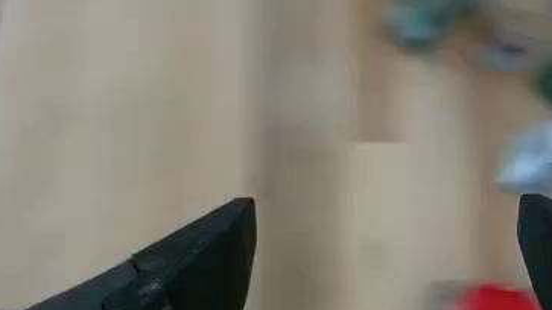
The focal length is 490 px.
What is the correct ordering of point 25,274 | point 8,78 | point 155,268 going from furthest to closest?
point 8,78 > point 25,274 > point 155,268

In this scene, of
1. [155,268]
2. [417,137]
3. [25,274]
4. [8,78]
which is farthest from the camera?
[417,137]

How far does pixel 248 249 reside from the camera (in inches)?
3.99

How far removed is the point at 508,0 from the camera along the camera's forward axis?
0.43 meters

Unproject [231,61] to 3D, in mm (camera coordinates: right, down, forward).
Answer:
(-32, -70, 369)

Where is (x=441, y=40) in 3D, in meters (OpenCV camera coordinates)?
(0.148, -0.102, 0.421)

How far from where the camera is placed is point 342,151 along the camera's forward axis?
0.40 metres

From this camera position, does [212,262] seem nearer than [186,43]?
Yes

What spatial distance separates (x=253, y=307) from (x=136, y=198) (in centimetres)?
11.6

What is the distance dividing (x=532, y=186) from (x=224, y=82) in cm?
24.7

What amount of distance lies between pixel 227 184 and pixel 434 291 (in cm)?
17.9

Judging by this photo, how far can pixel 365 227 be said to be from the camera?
385mm

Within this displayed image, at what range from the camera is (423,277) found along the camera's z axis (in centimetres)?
37.6

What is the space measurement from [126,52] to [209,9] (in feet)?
0.22

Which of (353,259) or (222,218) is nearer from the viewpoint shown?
(222,218)

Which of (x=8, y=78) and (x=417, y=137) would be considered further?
(x=417, y=137)

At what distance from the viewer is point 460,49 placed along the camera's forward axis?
0.42m

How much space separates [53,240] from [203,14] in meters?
0.19

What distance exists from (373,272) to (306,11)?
0.23 meters

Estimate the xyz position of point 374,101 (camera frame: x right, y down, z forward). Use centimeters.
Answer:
(8.4, -4.6, 40.9)

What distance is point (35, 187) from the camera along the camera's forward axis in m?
0.35

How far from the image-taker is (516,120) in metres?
0.41

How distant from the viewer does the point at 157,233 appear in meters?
0.34
